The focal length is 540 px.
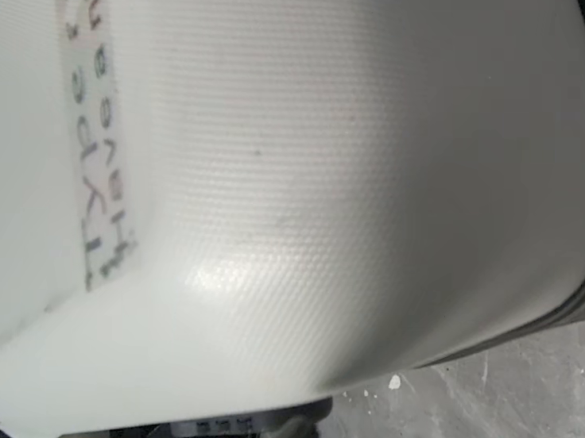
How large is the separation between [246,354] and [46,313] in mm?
81

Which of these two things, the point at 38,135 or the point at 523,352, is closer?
the point at 38,135

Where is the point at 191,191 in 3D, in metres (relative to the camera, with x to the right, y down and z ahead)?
(-0.014, -0.004, 0.096)

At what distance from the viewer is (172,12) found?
0.098 metres

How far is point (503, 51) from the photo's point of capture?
0.088 meters

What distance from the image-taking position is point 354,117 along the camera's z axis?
0.082 meters

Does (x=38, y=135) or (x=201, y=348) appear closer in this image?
(x=201, y=348)

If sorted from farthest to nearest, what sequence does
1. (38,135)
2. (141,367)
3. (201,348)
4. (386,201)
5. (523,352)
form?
(523,352)
(38,135)
(141,367)
(201,348)
(386,201)

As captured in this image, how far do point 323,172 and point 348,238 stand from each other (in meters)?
0.010

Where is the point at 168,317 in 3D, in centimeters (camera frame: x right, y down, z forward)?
(-1.8, 1.5, 10.6)

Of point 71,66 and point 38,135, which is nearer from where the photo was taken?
point 71,66

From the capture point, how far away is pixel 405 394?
15.00 inches

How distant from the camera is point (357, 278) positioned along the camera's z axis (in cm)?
8.8

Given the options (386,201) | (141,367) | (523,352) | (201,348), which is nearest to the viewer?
(386,201)

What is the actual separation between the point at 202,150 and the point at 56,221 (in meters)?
0.075

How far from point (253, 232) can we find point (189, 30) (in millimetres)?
33

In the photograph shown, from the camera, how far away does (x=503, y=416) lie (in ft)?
0.996

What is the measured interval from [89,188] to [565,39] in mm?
101

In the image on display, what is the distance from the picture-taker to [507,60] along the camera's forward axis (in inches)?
3.49

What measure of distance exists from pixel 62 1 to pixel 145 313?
71mm

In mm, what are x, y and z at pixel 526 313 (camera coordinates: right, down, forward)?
(50, 21, 113)

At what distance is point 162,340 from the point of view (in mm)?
114

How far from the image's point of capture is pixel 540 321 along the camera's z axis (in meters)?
0.126
